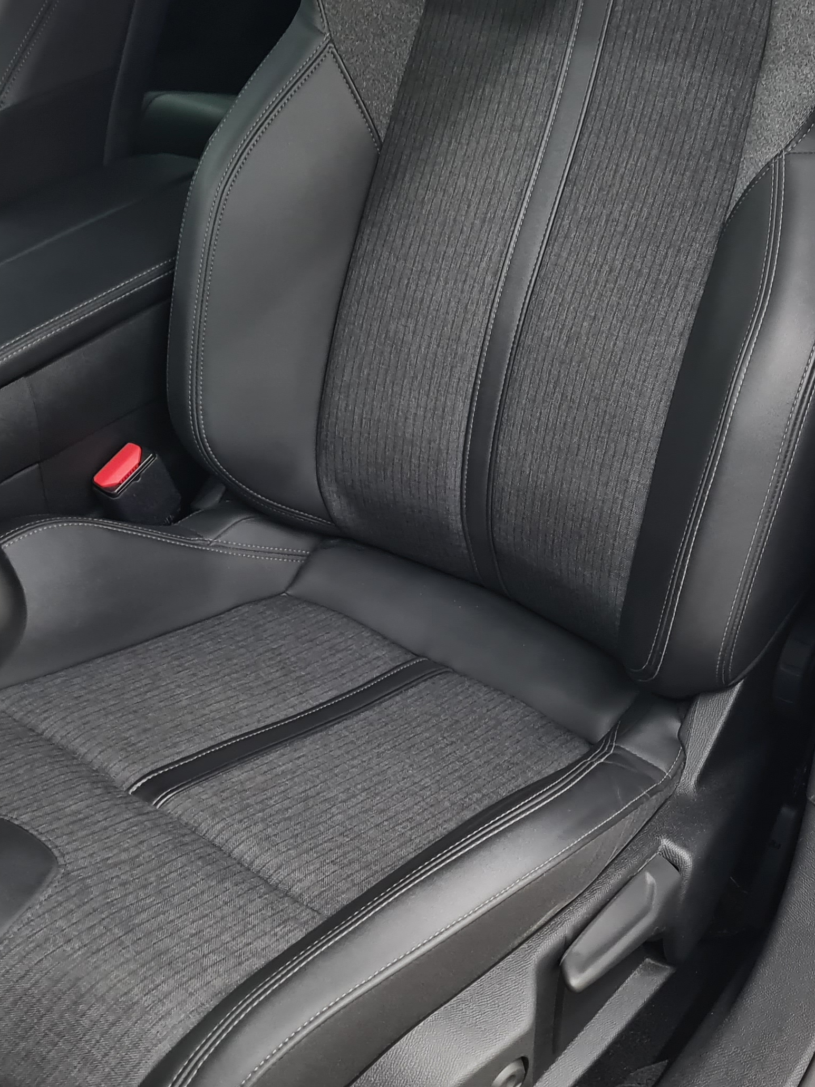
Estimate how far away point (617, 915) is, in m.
0.999
